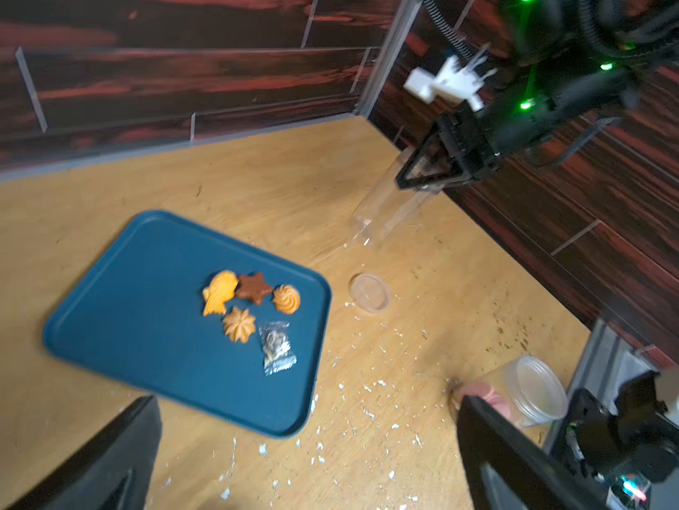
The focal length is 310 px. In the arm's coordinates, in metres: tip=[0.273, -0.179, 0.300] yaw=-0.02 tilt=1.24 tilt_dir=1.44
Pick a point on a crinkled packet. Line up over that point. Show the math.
Crinkled packet: pixel (277, 348)
Spot straight below the gripper: (216, 505)
Gap right in the image ≈ 0.049 m
Gap up in the image ≈ 0.144 m
Image right, in the arm's axes = (cos(yaw), sin(yaw)) = (cos(-0.02), sin(-0.02)) = (1.000, -0.020)
Image up, in the arm's axes = (-sin(yaw), cos(yaw)) = (0.020, 1.000)
Move = gap right · image right + gap up · image up = 0.049 · (1.000, -0.020) + 0.144 · (0.020, 1.000) = (0.052, 0.143) m
Goal = tip + move = (0.273, -0.179) + (0.052, 0.143) = (0.325, -0.036) m
Distance to move = √(0.052² + 0.143²) = 0.152 m
Lined up already (within 0.02 m)? 0.152 ≥ 0.02, so no
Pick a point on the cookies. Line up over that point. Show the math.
Cookies: pixel (253, 287)
Spot straight below the gripper: (216, 505)
Gap right in the image ≈ 0.010 m
Gap up in the image ≈ 0.217 m
Image right, in the arm's axes = (cos(yaw), sin(yaw)) = (cos(-0.02), sin(-0.02)) = (1.000, -0.020)
Image up, in the arm's axes = (-sin(yaw), cos(yaw)) = (0.020, 1.000)
Move = gap right · image right + gap up · image up = 0.010 · (1.000, -0.020) + 0.217 · (0.020, 1.000) = (0.014, 0.217) m
Goal = tip + move = (0.273, -0.179) + (0.014, 0.217) = (0.287, 0.038) m
Distance to move = √(0.014² + 0.217²) = 0.217 m
Lined up already (within 0.02 m)? 0.217 ≥ 0.02, so no
